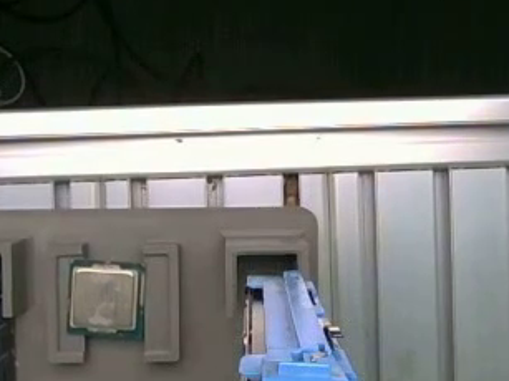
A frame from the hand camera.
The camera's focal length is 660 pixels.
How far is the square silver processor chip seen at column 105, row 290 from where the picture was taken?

Estimated at 0.322 m.

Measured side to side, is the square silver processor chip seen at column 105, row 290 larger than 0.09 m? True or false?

false

